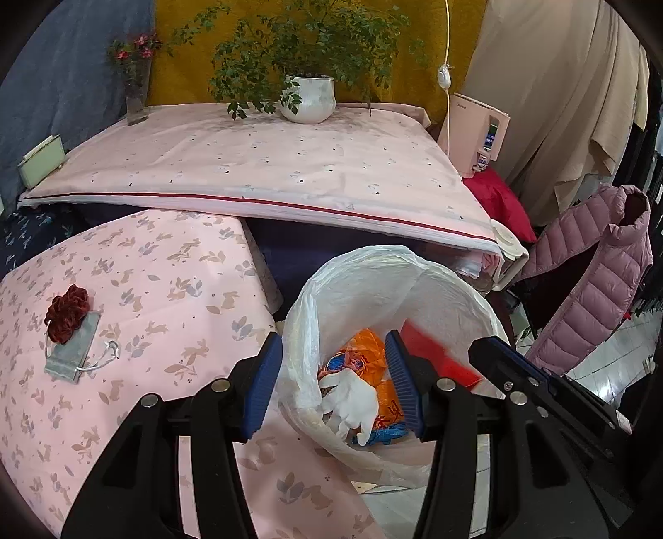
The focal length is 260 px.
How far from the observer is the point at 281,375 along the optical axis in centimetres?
19.6

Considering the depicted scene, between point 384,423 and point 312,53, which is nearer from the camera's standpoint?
point 384,423

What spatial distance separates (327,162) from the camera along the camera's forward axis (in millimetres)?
445

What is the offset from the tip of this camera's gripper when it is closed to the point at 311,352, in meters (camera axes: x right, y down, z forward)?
(-0.018, 0.038, 0.085)

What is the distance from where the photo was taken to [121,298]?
0.232 meters

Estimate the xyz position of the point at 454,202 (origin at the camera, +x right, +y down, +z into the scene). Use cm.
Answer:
(21.5, -11.6, 40.2)

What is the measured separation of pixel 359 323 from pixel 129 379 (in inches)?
12.64

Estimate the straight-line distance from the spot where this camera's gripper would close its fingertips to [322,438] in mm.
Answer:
98

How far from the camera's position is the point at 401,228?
35.2cm

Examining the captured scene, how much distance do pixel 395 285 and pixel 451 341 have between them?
11.8 cm

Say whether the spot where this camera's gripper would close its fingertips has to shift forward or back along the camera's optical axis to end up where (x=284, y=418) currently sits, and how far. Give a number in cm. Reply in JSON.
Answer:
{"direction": "forward", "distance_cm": 5.2}

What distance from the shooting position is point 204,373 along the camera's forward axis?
19.9 centimetres

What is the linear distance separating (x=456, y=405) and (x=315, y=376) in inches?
6.33

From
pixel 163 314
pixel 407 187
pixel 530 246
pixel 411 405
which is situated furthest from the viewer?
pixel 530 246

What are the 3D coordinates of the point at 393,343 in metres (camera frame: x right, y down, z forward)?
(0.028, 0.034, 0.111)

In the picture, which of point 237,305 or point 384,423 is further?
point 384,423

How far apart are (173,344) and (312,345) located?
142 mm

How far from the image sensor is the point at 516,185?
867 mm

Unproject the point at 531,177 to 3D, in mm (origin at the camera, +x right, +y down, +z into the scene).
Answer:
(809, -374, 753)

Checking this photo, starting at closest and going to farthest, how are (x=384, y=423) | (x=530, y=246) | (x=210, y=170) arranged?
(x=384, y=423) < (x=210, y=170) < (x=530, y=246)

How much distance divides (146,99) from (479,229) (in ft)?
4.425

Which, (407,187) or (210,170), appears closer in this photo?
(210,170)

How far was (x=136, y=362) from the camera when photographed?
0.189m

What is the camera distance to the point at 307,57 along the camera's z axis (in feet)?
1.761

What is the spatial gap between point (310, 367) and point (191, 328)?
0.129m

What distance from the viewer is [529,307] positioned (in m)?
0.640

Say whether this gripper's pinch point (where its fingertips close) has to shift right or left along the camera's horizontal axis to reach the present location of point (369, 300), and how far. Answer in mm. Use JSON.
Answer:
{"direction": "right", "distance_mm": 51}
